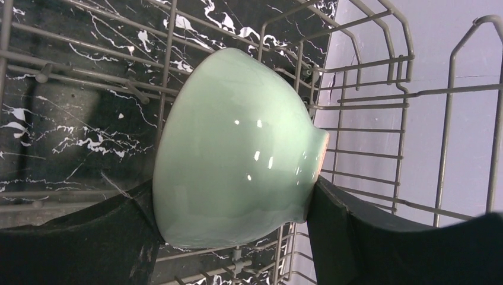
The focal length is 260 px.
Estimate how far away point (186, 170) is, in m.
0.101
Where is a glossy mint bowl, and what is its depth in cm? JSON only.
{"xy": [243, 145], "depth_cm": 10.3}
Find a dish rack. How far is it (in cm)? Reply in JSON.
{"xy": [149, 92], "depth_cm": 26.4}
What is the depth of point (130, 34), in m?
0.249
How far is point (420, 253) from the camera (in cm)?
4.9
